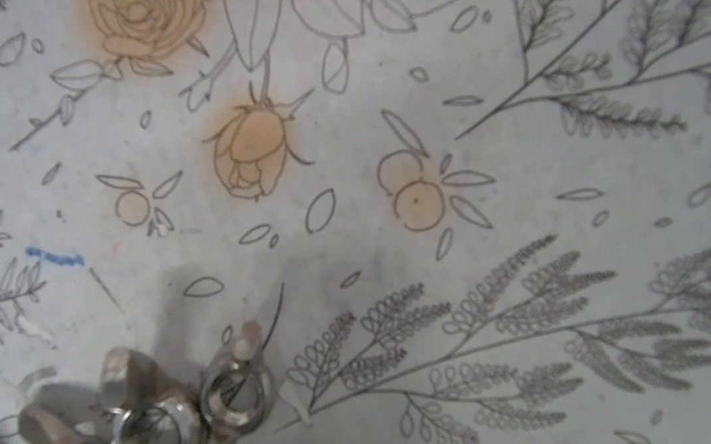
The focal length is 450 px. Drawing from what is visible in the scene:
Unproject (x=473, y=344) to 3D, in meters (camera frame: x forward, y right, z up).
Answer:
(0.099, 0.025, -0.025)

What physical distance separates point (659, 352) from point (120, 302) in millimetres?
117

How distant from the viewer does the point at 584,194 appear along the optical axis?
101 millimetres

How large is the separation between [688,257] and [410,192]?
0.059 meters

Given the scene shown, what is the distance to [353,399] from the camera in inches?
3.82

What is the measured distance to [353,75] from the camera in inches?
3.91

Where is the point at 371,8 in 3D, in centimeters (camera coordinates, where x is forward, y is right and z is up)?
(10.0, 0.2, 4.2)

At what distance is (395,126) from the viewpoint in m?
0.099

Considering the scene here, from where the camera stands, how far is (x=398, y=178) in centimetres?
9.9

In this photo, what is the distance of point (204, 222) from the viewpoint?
97 mm

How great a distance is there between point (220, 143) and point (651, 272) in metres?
0.095

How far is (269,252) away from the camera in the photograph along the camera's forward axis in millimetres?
97

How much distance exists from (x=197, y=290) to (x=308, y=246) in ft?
0.087

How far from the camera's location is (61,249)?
9.5 centimetres

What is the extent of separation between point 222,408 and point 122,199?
0.049 meters

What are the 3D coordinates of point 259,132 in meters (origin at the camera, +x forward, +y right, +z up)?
(0.098, -0.022, 0.018)

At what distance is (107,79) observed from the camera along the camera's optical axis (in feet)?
0.317

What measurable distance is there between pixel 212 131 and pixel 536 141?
0.229 ft
